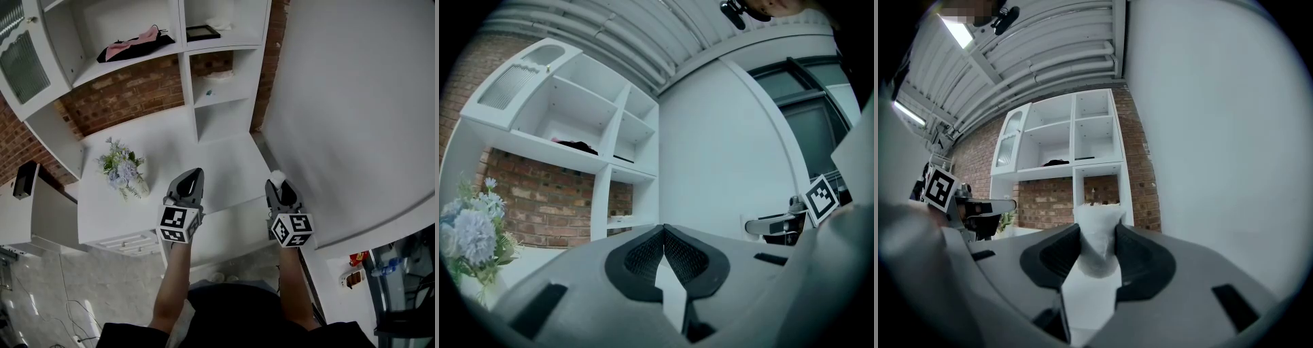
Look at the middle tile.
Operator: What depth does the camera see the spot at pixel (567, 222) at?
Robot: 42.6 centimetres
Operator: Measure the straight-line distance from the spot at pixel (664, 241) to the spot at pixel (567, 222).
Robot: 64.0 centimetres
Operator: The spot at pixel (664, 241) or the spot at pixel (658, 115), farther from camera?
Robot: The spot at pixel (658, 115)
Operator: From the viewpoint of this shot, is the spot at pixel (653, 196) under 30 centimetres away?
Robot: No
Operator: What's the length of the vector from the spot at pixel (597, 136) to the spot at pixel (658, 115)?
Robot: 48.6 centimetres
